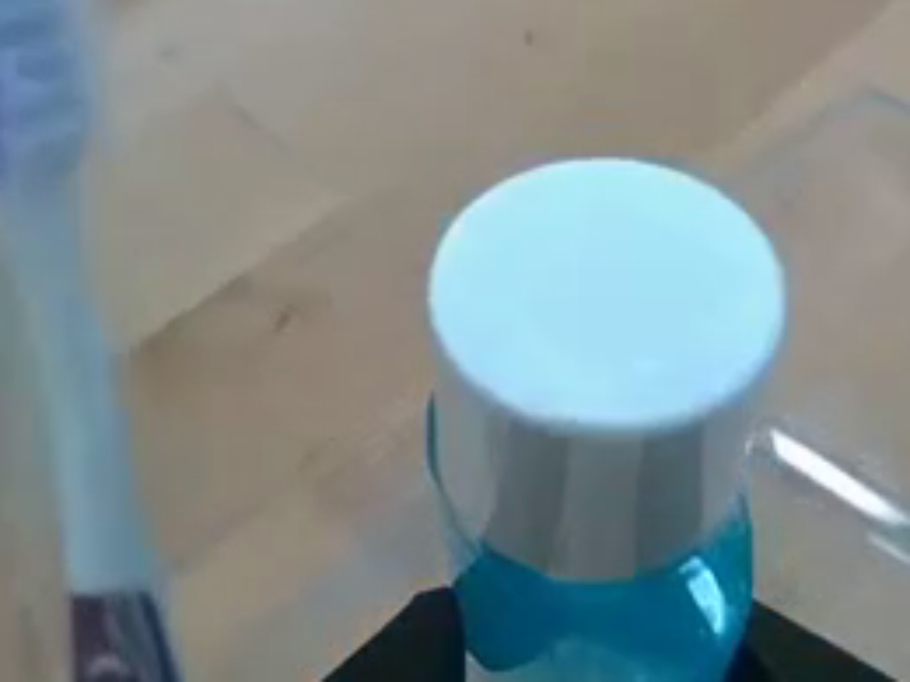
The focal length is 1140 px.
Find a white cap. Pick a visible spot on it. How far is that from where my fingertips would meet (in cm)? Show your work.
Where the fingertips would meet: at (579, 632), depth ≈ 11.0 cm
White cap: at (610, 278), depth ≈ 7.1 cm
Forward = object depth − fingertip depth = 7.1 − 11.0 = -3.9 cm
Right of the fingertips ≈ -0.2 cm
Down from the fingertips ≈ -2.9 cm
Straight-line distance = √(forward² + right² + down²) = √((-3.9)² + (-0.2)² + (-2.9)²) = 4.9 cm
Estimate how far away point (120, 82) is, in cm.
26.9
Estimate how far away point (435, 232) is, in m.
0.24
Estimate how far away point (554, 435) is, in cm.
6.8
